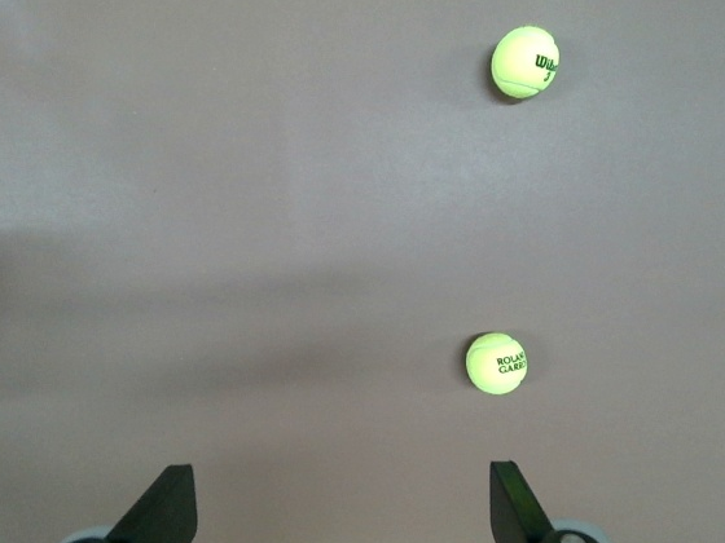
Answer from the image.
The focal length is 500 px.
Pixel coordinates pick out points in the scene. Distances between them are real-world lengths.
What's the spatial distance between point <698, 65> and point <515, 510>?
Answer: approx. 60.8 cm
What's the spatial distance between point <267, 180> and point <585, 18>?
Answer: approx. 39.1 cm
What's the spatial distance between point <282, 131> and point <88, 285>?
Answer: approx. 29.6 cm
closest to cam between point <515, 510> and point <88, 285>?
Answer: point <515, 510>
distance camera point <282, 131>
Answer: approx. 57.0 cm
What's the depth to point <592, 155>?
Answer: approx. 55.8 cm
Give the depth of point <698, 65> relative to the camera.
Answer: approx. 54.1 cm
